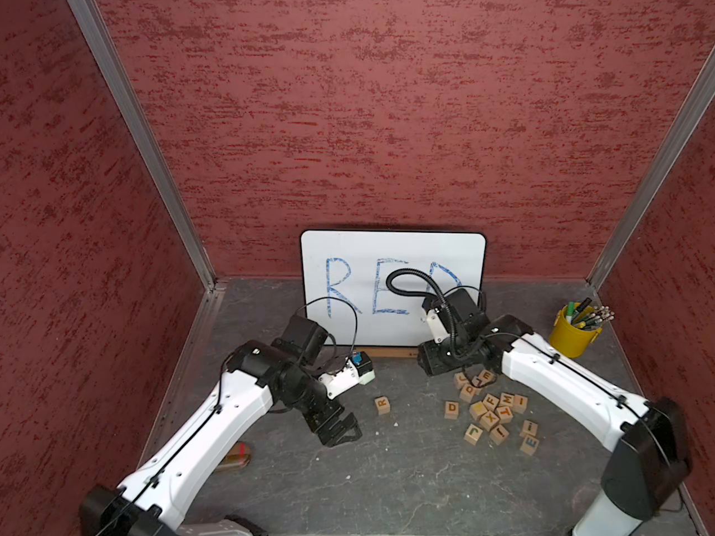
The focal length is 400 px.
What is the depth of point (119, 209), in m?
0.851
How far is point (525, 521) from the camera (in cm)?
80.8
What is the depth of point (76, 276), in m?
0.732
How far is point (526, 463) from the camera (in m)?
0.885
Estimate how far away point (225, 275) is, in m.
1.264
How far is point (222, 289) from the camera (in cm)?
123.5
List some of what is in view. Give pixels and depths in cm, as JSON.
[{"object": "wooden block letter X", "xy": [488, 421], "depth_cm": 91.5}, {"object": "wooden block green J", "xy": [473, 432], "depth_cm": 90.1}, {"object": "wooden block blue E", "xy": [529, 444], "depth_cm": 88.6}, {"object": "wooden block purple i", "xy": [499, 433], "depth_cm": 90.1}]
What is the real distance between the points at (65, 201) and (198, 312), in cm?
54.3
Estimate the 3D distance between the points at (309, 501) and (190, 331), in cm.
63.0
